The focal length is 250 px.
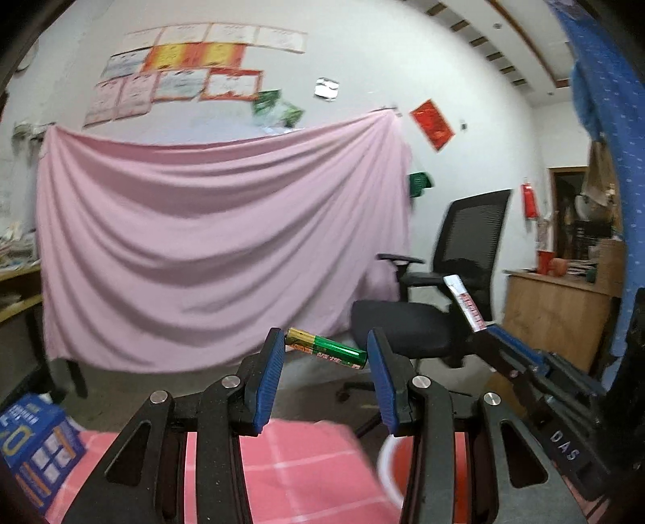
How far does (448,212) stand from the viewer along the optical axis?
94.9cm

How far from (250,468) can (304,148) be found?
1075 millimetres

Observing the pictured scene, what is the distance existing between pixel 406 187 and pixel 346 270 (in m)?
0.531

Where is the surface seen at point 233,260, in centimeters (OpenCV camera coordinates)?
(-34.3, -4.7, 90.5)

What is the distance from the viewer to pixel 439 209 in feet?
4.450

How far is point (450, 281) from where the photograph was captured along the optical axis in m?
0.518

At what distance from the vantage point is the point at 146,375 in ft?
2.802

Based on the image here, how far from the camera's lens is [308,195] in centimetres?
100.4

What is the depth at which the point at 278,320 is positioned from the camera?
39.28 inches

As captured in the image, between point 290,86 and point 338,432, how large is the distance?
1.302 m

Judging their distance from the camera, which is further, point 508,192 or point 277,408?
point 277,408

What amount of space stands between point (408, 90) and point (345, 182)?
85.7cm

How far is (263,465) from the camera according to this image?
236 millimetres

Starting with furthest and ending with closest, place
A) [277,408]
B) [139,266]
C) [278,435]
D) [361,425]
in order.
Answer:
[277,408], [361,425], [139,266], [278,435]

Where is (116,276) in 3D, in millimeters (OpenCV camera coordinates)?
(-784, 15, 694)

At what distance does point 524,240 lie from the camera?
190.3cm

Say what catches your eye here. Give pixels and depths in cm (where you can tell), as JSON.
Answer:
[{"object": "red bin", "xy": [397, 464], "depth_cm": 26.2}, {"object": "pink sheet", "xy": [210, 250], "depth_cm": 86.0}, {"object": "sachet", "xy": [464, 298]}, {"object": "green-and-gold battery", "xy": [327, 348], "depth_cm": 12.3}, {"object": "pink worktop", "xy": [306, 464], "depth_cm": 24.5}]

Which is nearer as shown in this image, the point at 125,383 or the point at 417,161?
the point at 125,383
